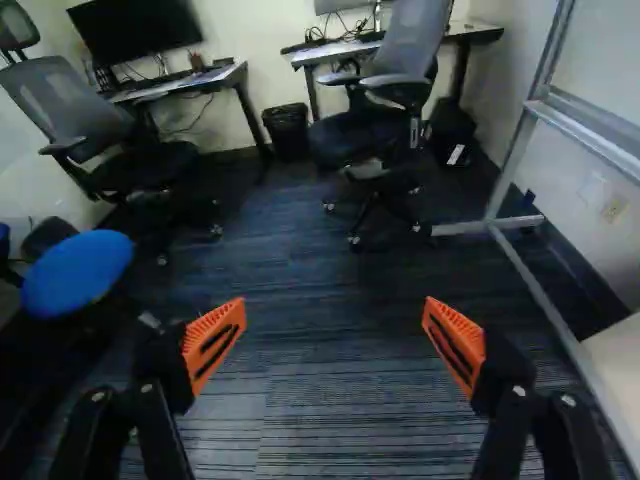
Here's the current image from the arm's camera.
Q1. Does the surface at <96, 189> or the carpet near <331, 401> sit farther from the camera?
A1. surface at <96, 189>

Q2. Is the surface at <434, 256> further back in the scene than the surface at <100, 221>?
A2. no

Q3. What's the camera depth reading for the surface at <295, 356>? Answer in meters. Roughly is fine. Number only.
A3. 1.0

Q4. What's the camera's distance to the surface at <478, 84>? Answer in meters. Roughly is fine. Number only.
A4. 1.6

Q5. Could you estimate how far the surface at <127, 194> is from the camera? Answer in meters. Roughly is fine. Number only.
A5. 1.3

Q6. What's the depth of the surface at <488, 68> in this frame? Answer in meters. Roughly is fine. Number only.
A6. 1.5

